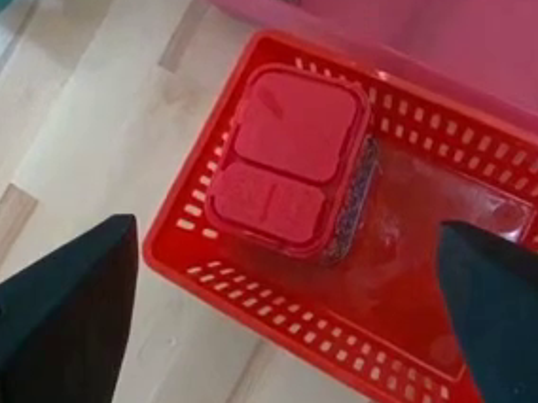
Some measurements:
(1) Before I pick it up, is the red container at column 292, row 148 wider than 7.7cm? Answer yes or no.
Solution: no
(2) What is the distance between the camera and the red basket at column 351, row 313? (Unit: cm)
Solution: about 28.0cm
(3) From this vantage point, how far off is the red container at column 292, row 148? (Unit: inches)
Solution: about 8.6in
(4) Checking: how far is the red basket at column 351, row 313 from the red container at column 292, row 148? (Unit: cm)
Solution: about 10.4cm
